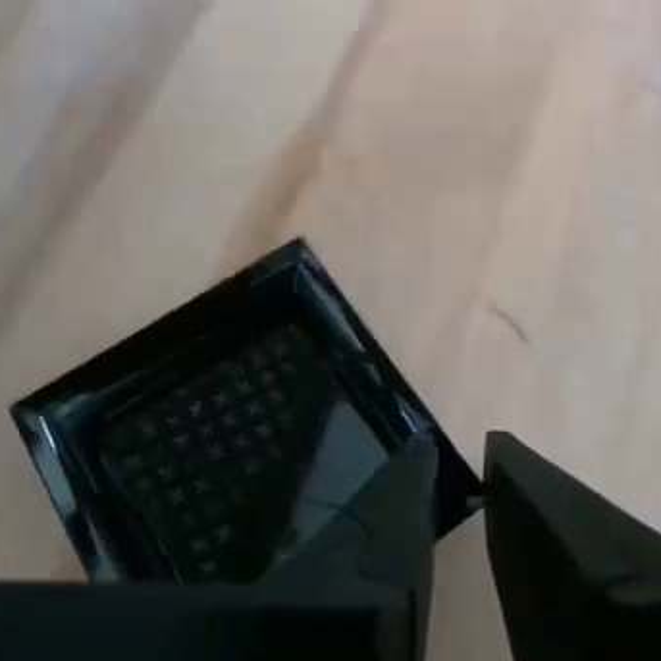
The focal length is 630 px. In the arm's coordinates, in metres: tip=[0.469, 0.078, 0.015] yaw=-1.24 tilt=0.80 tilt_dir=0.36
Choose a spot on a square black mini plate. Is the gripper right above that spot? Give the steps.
Square black mini plate: pixel (226, 440)
Going straight down, the gripper lands at: (448, 478)
Error right in the picture ~ -0.043 m
Error up in the picture ~ 0.006 m
Picture right, in the arm's axes = (cos(yaw), sin(yaw)) = (cos(-1.24), sin(-1.24)) = (0.325, -0.946)
Picture up, in the arm's axes = (-sin(yaw), cos(yaw)) = (0.946, 0.325)
Move = error right * picture right + error up * picture up = -0.043 * (0.325, -0.946) + 0.006 * (0.946, 0.325) = (-0.008, 0.043) m
Target = tip + move = (0.469, 0.078) + (-0.008, 0.043) = (0.461, 0.121) m
Length of the move = sqrt((-0.008)**2 + 0.043**2) = 0.044 m
Lined up (within 0.02 m)? 0.044 >= 0.02, so no
